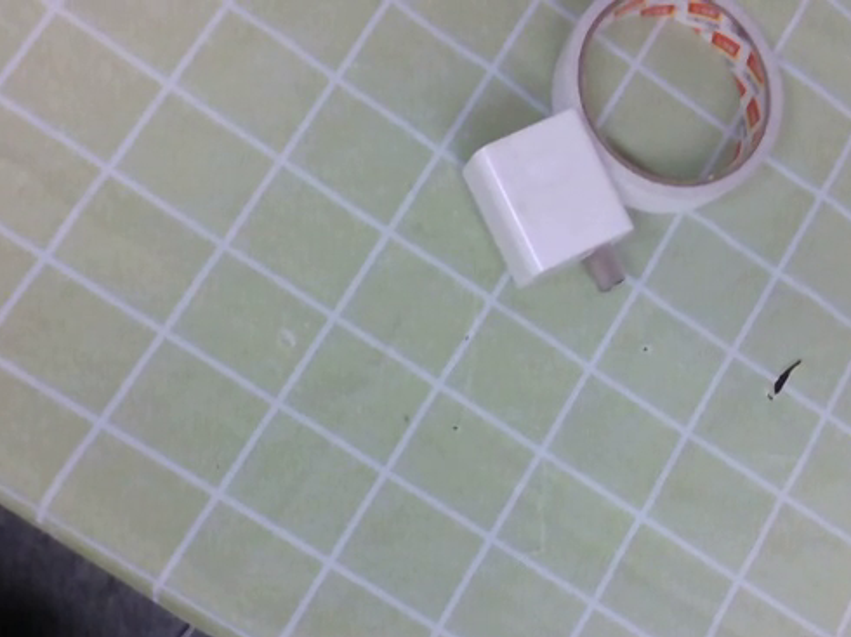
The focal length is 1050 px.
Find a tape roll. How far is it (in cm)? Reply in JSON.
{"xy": [671, 72], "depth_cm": 45.5}
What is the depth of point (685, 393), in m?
0.44
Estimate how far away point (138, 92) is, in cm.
39.9
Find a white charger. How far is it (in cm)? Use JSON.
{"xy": [549, 195], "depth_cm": 40.4}
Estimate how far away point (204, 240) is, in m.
0.40
